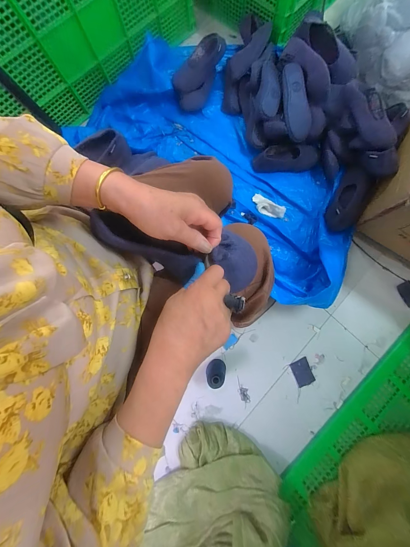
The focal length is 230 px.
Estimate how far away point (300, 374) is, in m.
0.764
